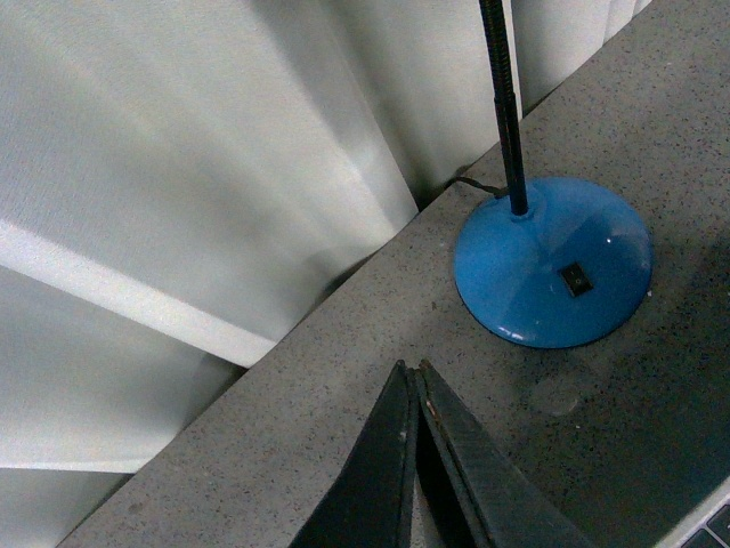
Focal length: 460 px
**Question:** I want to know how far the spot at (697, 152) is from the camera. In inches, please. Just the number.
**Answer:** 13.5

**Question:** What's the distance from my viewpoint to the spot at (671, 300) (inches)? Just the number.
**Answer:** 12.1

**Question:** Find which of the spot at (115, 35) and the spot at (485, 380) lies farther from the camera.
**Answer:** spot at (485, 380)

**Question:** The spot at (495, 94) — depth (inches)? Just the number.
**Answer:** 9.8

**Question:** Estimate how far from the lens the spot at (154, 32) is. In inches, please. Just the number.
**Answer:** 8.7

**Question:** Please report the distance between the lens and the spot at (86, 264). In inches, please. Just the number.
**Answer:** 9.4

